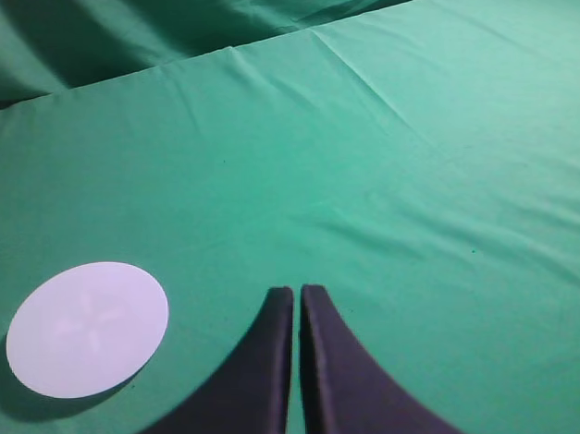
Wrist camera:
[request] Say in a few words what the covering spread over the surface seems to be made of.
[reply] Fabric, with soft creases
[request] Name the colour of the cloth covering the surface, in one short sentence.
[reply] The cloth is green.
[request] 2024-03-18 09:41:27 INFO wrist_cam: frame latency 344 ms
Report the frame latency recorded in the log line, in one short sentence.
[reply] The frame latency is 344 ms.
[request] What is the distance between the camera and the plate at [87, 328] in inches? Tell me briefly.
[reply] The plate at [87, 328] sits about 14.3 in away.
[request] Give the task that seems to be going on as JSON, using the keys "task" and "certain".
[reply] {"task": "possibly reaching for or having just placed the round, flat object", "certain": false}
